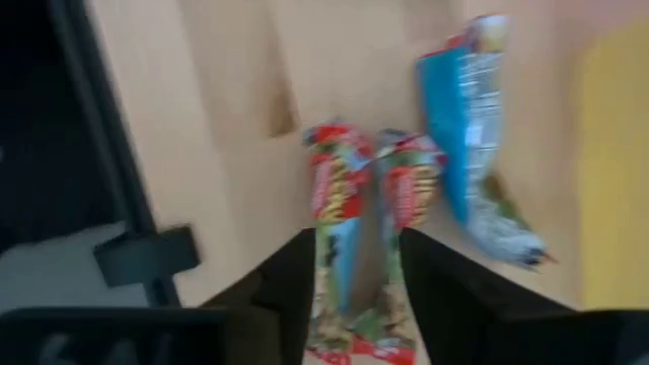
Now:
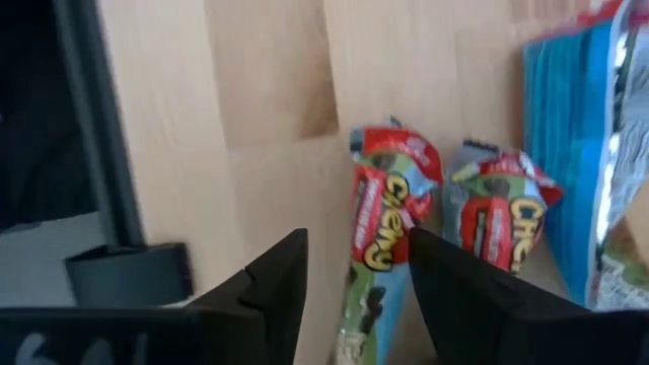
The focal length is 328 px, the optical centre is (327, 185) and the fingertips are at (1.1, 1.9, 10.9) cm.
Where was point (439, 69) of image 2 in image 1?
[367, 78]
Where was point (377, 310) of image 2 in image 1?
[335, 251]
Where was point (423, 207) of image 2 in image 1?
[361, 177]
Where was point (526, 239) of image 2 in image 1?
[428, 191]
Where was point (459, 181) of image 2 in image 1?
[382, 157]
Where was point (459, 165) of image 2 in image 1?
[382, 147]
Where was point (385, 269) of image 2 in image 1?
[338, 221]
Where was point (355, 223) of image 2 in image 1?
[314, 193]
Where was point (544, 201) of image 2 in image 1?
[439, 164]
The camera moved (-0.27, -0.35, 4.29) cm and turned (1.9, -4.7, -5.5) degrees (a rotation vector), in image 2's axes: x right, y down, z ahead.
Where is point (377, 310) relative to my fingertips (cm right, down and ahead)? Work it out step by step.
Same point in image 1: (335, 251)
Lens distortion: small
With the camera's turn undone = (335, 251) rotated by (-1.9, 4.7, 5.5) degrees = (355, 264)
Disparity in y = 264 - 310 = -46 px
Pixels from centre = 264 - 185 = 79 px
Depth = (focal length · move down - pixels from centre · move ahead) / disparity = (328 · (-0.35) - 79 · 4.29) / (-46) = (-114.8 - 338.91) / (-46) = -453.71 / (-46) = 9.9 cm
Right of the camera = (x - centre x) · depth / focal length = (377 - 327) · 9.9 / 328 = 1.5 cm
Down from the camera = (y - centre y) · depth / focal length = (310 - 185) · 9.9 / 328 = 3.8 cm
From the fingertips = (right, down, depth) - fingertips = (1.5, 3.8, 9.9) - (1.1, 1.9, 10.9) = (0.4, 1.9, -1.0) cm
Between the fingers? maybe
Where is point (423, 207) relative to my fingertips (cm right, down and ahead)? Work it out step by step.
Same point in image 1: (361, 177)
Lens distortion: small
With the camera's turn undone = (361, 177) rotated by (-1.9, 4.7, 5.5) degrees = (389, 192)
Disparity in x = 389 - 423 = -34 px
Pixels from centre = 389 - 327 = 62 px
Depth = (focal length · move right - pixels from centre · move ahead) / disparity = (328 · (-0.27) - 62 · 4.29) / (-34) = (-88.56 - 265.98) / (-34) = -354.54 / (-34) = 10.4 cm
Right of the camera = (x - centre x) · depth / focal length = (423 - 327) · 10.4 / 328 = 3.0 cm
Down from the camera = (y - centre y) · depth / focal length = (207 - 185) · 10.4 / 328 = 0.7 cm
From the fingertips = (right, down, depth) - fingertips = (3.0, 0.7, 10.4) - (1.1, 1.9, 10.9) = (1.9, -1.2, -0.5) cm
Between the fingers? maybe
